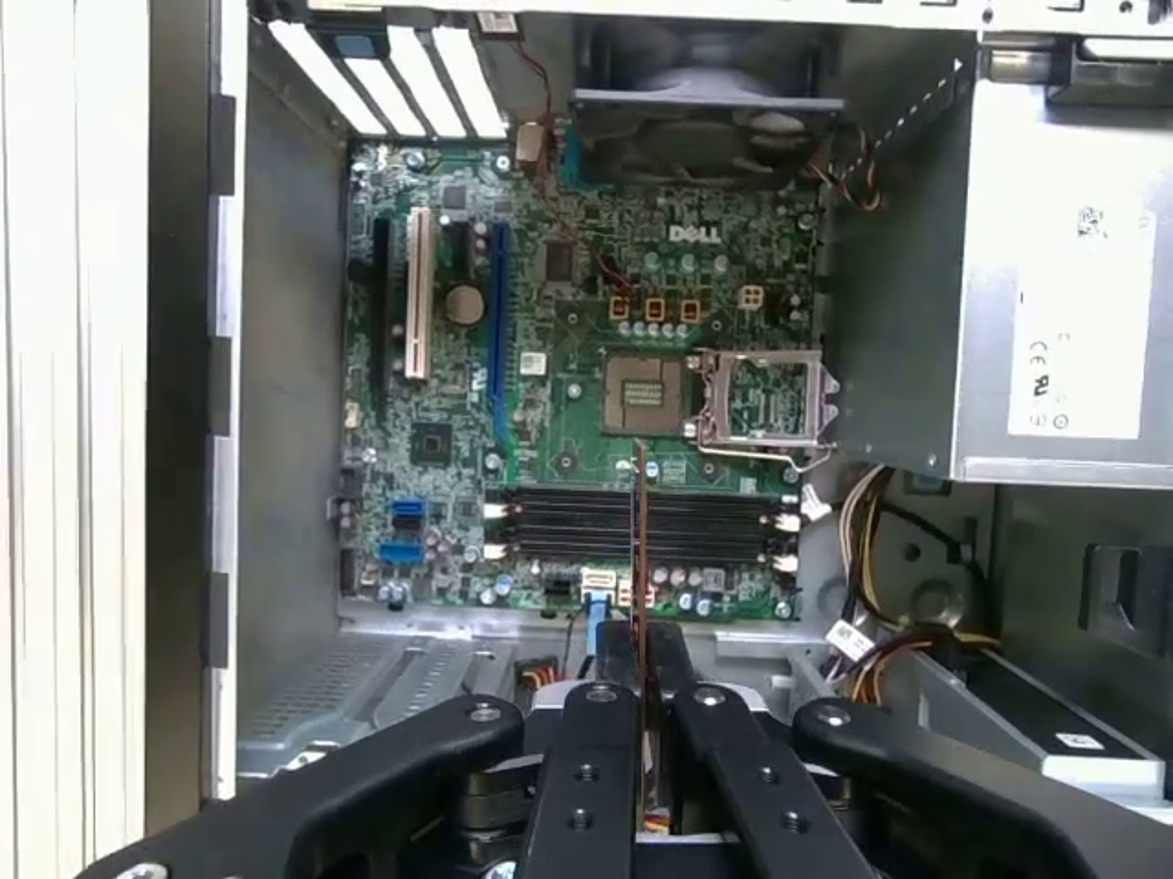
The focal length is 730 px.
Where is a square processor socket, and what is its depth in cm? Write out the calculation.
Location: (642, 385)
Edge pixels: (603, 394), (682, 394)
Size in the image = 682 - 603 = 79 px
Physical size ≈ 4.1 cm
Distance = focal length · physical size / size in the image = 730 · 4.1 / 79 = 37.9 cm
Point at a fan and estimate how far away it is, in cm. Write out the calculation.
Location: (686, 105)
Edge pixels: (574, 99), (839, 110)
Size in the image = √((839 - 574)² + (110 - 99)²) = 265 px
Physical size ≈ 8.6 cm
Distance = focal length · physical size / size in the image = 730 · 8.6 / 265 = 23.7 cm
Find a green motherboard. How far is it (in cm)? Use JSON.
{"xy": [580, 293], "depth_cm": 37.6}
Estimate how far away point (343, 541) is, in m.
0.386
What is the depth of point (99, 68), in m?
0.390
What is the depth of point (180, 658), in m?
0.233
